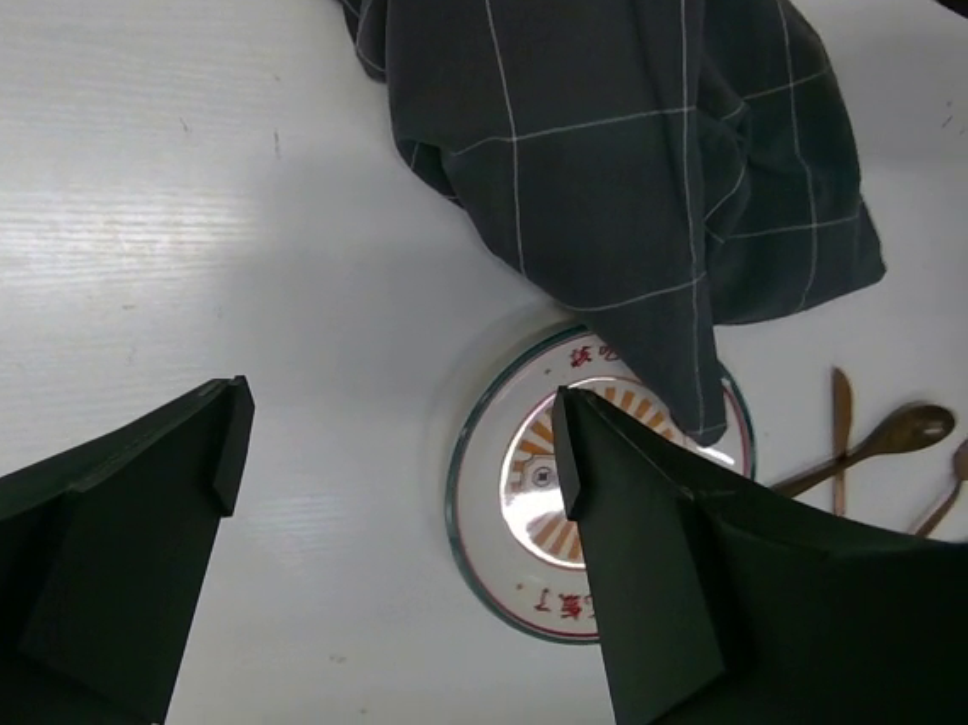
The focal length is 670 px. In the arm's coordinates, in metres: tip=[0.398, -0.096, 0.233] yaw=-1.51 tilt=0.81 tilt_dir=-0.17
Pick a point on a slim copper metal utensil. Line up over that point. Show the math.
Slim copper metal utensil: pixel (841, 386)
Where the gripper would land: (320, 316)
Offset right in the image ≈ 0.346 m
Offset up in the image ≈ -0.051 m
Image right, in the arm's axes = (cos(yaw), sin(yaw)) = (cos(-1.51), sin(-1.51)) = (0.061, -0.998)
Image up, in the arm's axes = (-sin(yaw), cos(yaw)) = (0.998, 0.061)
Move = offset right × image right + offset up × image up = 0.346 × (0.061, -0.998) + (-0.051) × (0.998, 0.061) = (-0.030, -0.348) m
Goal = tip + move = (0.398, -0.096) + (-0.030, -0.348) = (0.368, -0.444) m
Distance to move = √((-0.030)² + (-0.348)²) = 0.349 m
Lined up to begin with (within 0.02 m)? 0.349 ≥ 0.02, so no
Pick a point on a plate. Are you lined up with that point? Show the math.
Plate: pixel (517, 547)
Where the gripper would land: (320, 316)
Offset right in the image ≈ 0.119 m
Offset up in the image ≈ -0.145 m
Image right, in the arm's axes = (cos(yaw), sin(yaw)) = (cos(-1.51), sin(-1.51)) = (0.061, -0.998)
Image up, in the arm's axes = (-sin(yaw), cos(yaw)) = (0.998, 0.061)
Move = offset right × image right + offset up × image up = 0.119 × (0.061, -0.998) + (-0.145) × (0.998, 0.061) = (-0.137, -0.128) m
Goal = tip + move = (0.398, -0.096) + (-0.137, -0.128) = (0.261, -0.224) m
Distance to move = √((-0.137)² + (-0.128)²) = 0.187 m
Lined up (within 0.02 m)? 0.187 ≥ 0.02, so no
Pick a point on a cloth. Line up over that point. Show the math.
Cloth: pixel (607, 87)
Where the gripper would land: (320, 316)
Offset right in the image ≈ 0.125 m
Offset up in the image ≈ 0.111 m
Image right, in the arm's axes = (cos(yaw), sin(yaw)) = (cos(-1.51), sin(-1.51)) = (0.061, -0.998)
Image up, in the arm's axes = (-sin(yaw), cos(yaw)) = (0.998, 0.061)
Move = offset right × image right + offset up × image up = 0.125 × (0.061, -0.998) + 0.111 × (0.998, 0.061) = (0.118, -0.118) m
Goal = tip + move = (0.398, -0.096) + (0.118, -0.118) = (0.516, -0.214) m
Distance to move = √(0.118² + (-0.118)²) = 0.167 m
Lined up to begin with (within 0.02 m)? 0.167 ≥ 0.02, so no
